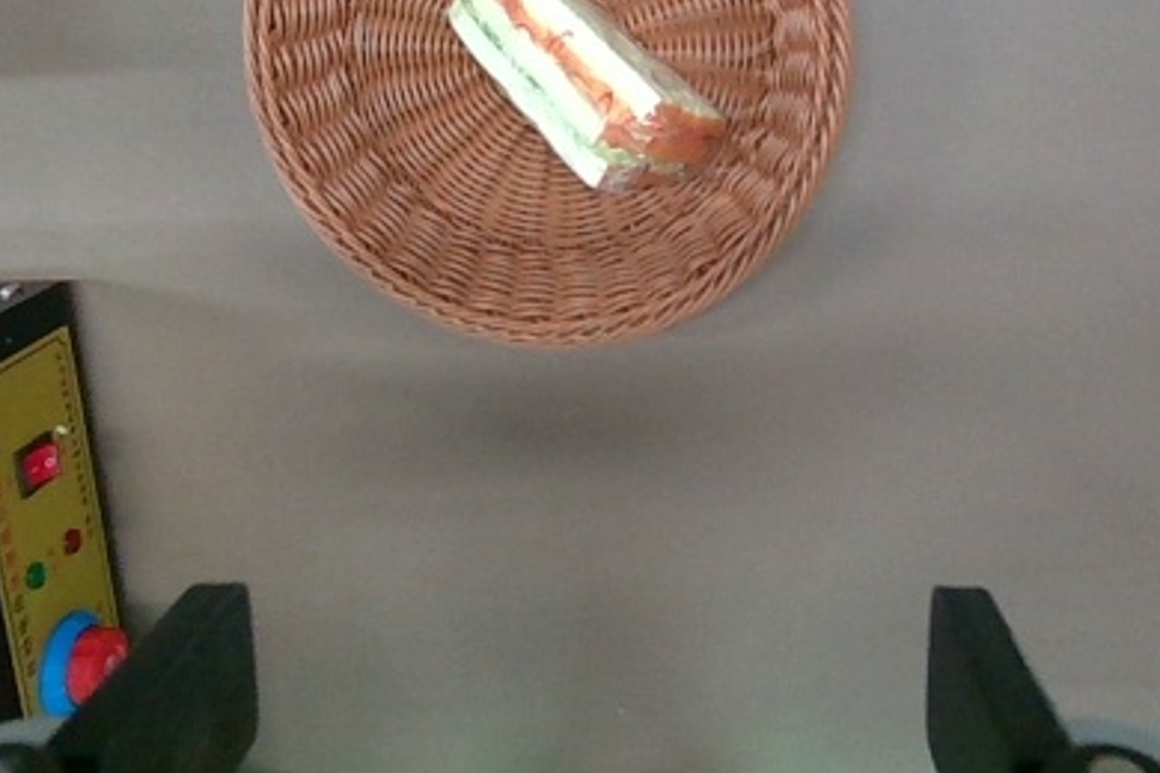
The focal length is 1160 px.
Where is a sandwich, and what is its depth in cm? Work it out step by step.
Pixel: (584, 66)
Endpoints: (532, 121), (614, 28)
Span in the image = √((614 - 532)² + (121 - 28)²) = 124 px
Real span ≈ 5.6 cm
Distance from the camera = focal length · real span / span in the image = 1160 · 5.6 / 124 = 52.4 cm
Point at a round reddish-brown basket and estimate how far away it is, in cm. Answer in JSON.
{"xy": [349, 105], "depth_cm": 60.0}
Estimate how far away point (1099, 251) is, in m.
0.620
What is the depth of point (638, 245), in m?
0.609
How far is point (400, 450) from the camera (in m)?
0.659
